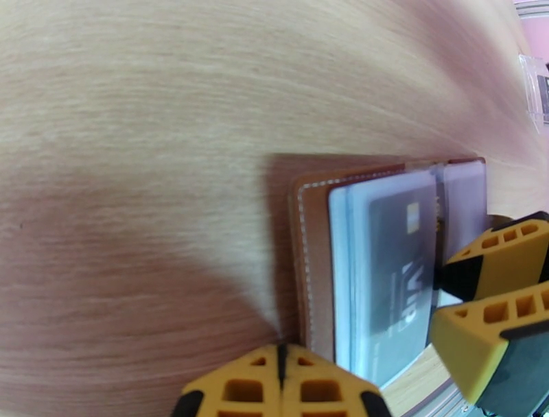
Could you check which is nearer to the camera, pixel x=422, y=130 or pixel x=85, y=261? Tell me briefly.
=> Going with pixel x=85, y=261.
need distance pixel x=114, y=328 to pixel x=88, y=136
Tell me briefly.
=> Somewhere around 5.3 cm.
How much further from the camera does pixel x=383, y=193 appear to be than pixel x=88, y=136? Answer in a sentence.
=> Pixel x=383, y=193 is 3.1 cm farther back.
